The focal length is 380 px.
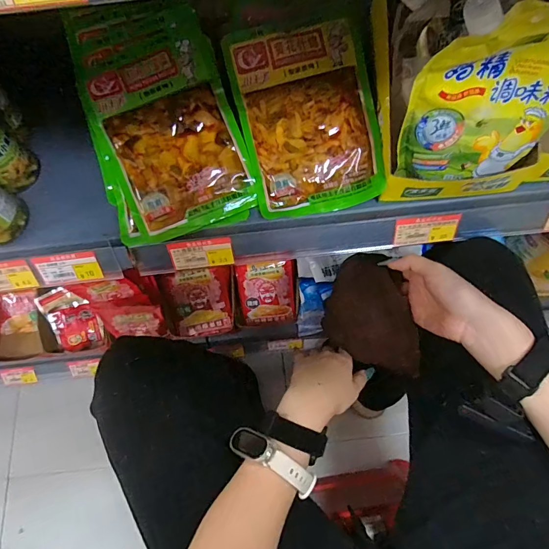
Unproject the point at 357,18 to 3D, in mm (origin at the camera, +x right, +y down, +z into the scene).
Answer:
(86, -263, 390)

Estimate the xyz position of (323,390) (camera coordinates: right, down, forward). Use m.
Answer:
(0.047, 0.111, 0.362)

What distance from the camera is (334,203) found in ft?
1.329

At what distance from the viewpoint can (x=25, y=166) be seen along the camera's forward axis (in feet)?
1.388

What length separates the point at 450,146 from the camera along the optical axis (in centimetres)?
35.0

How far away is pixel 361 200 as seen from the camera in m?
0.398

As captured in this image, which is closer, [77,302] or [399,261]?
[399,261]

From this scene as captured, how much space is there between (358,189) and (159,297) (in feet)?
1.417

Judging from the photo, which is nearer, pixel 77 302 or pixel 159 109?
pixel 159 109

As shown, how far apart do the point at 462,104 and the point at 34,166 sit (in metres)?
0.453

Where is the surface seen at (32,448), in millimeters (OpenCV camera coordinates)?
(-514, 370, 804)

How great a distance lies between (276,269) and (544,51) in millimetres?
479

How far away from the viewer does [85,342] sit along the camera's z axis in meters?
0.719

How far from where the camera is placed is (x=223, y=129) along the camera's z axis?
1.298 feet

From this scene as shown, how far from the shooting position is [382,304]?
0.440m

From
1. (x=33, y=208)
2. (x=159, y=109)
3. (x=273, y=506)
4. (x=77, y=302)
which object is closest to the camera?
(x=273, y=506)

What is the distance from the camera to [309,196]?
407 millimetres

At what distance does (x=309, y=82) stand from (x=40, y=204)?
1.164 ft

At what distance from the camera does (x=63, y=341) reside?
70.9 centimetres

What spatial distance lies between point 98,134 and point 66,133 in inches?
5.53

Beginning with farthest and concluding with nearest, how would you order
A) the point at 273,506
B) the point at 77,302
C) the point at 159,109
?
the point at 77,302 → the point at 159,109 → the point at 273,506

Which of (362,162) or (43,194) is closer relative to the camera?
(362,162)

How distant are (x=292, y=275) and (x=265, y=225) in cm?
29.4
